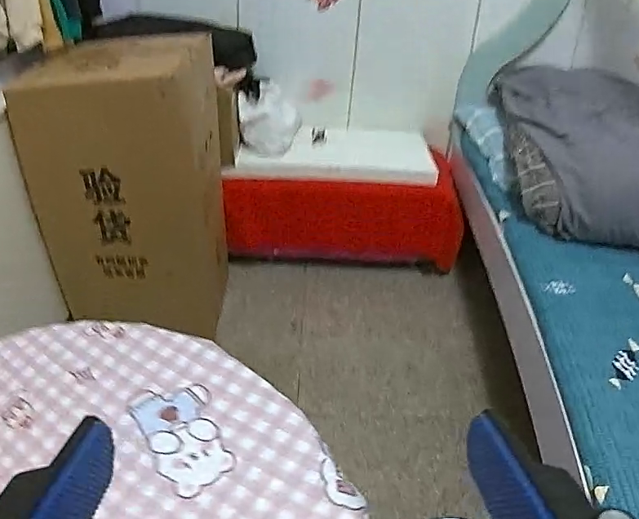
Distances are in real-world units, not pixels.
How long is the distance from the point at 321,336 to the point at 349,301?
0.186 meters

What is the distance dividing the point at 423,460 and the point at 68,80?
1257 millimetres

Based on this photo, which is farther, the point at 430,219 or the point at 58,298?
the point at 430,219

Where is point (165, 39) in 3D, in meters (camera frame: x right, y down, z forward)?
(-0.389, -0.574, 1.169)

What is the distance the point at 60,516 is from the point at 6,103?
1.181 metres

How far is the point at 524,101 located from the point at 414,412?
1.002 meters

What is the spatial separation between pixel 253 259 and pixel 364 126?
63.3 centimetres

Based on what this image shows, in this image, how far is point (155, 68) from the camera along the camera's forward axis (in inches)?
38.71

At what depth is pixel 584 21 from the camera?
1481 millimetres

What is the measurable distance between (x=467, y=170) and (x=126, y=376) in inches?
54.07

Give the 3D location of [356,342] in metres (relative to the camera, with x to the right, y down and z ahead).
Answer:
(0.114, 0.253, 1.524)

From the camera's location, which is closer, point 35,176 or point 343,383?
point 35,176

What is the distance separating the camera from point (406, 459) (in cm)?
121.2

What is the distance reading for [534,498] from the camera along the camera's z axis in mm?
82

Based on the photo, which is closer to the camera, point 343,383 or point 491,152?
point 343,383

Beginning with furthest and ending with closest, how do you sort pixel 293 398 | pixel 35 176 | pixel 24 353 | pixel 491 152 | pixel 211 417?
pixel 491 152
pixel 293 398
pixel 35 176
pixel 24 353
pixel 211 417

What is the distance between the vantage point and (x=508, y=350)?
1516 millimetres

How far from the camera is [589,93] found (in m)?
1.429

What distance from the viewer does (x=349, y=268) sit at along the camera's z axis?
1.789m

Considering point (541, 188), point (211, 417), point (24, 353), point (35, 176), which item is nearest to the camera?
point (211, 417)

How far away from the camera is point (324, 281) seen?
68.17 inches

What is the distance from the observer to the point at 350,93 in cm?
171.8

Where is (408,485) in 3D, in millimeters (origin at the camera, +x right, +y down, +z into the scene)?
(229, 560, 1154)
